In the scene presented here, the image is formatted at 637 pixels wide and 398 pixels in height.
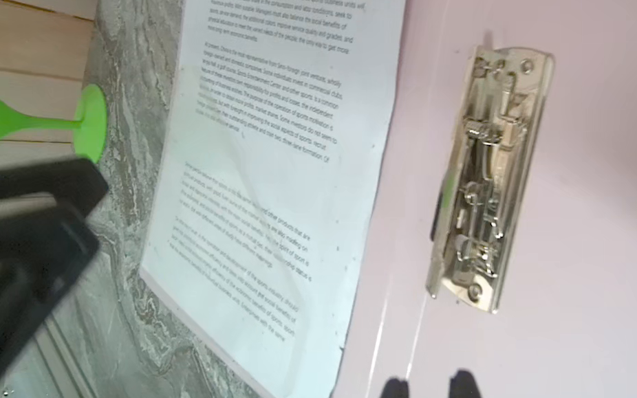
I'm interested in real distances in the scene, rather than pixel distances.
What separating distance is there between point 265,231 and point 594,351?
190mm

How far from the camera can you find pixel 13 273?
0.127 meters

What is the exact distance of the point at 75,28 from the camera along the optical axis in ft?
1.823

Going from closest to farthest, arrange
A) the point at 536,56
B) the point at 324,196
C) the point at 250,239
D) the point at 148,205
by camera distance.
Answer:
the point at 536,56 < the point at 324,196 < the point at 250,239 < the point at 148,205

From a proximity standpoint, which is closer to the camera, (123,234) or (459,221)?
(459,221)

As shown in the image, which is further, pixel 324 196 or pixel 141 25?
pixel 141 25

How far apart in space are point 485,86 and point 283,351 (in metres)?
0.181

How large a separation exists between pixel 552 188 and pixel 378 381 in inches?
4.84

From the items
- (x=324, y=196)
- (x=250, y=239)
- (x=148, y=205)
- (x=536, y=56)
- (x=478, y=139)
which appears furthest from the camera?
(x=148, y=205)

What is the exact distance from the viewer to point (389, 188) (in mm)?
217

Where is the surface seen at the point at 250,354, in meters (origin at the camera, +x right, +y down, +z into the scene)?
(-0.037, 0.085, 0.307)

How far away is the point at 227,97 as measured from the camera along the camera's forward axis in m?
0.317

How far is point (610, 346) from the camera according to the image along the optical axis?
146 mm

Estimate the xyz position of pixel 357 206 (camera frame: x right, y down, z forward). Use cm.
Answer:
(2.1, 0.3, 23.2)

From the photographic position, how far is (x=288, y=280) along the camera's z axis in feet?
0.906

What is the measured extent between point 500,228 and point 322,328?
118 mm

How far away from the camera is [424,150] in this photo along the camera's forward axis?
0.202 metres

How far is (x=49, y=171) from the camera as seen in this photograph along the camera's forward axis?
17.5cm

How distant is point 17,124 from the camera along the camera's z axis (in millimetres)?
455

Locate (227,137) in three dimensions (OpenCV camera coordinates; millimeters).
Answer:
(-56, -40, 317)

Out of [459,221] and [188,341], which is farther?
[188,341]

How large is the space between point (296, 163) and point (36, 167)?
12.1 centimetres

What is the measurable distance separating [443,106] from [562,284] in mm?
84
